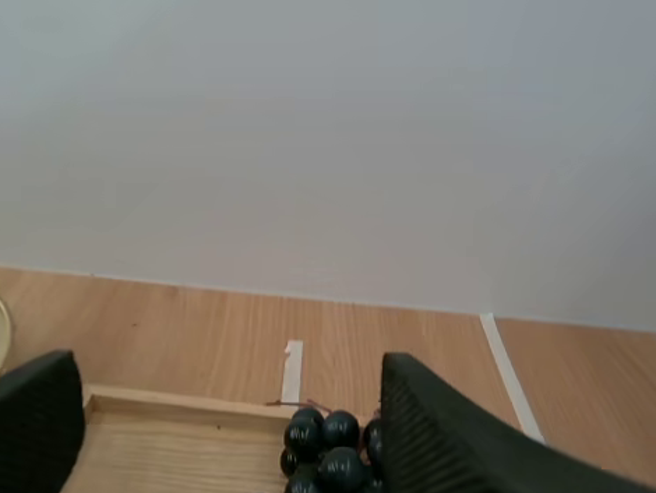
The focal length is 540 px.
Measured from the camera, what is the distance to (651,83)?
383 mm

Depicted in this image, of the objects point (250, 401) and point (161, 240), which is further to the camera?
point (161, 240)

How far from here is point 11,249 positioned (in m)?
0.460

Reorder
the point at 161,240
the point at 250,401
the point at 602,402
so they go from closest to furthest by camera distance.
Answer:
1. the point at 250,401
2. the point at 602,402
3. the point at 161,240

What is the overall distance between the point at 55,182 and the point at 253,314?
0.643 feet

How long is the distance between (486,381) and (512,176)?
156 millimetres

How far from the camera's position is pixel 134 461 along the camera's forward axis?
0.308 meters

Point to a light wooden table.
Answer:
[190, 334]

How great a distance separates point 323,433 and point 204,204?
21.7 cm

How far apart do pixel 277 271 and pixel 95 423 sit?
0.193 meters

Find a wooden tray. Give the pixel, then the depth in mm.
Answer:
(166, 474), 304 mm

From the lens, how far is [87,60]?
37.5cm

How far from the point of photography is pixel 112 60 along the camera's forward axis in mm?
375

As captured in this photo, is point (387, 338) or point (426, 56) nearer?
point (426, 56)

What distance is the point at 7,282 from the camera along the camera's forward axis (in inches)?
17.67

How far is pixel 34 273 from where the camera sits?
0.465m

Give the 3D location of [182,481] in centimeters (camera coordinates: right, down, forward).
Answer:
(-8.2, 13.2, 30.2)

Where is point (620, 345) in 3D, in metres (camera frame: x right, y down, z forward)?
(0.245, 0.083, 0.471)

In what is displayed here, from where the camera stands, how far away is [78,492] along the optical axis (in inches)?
11.33
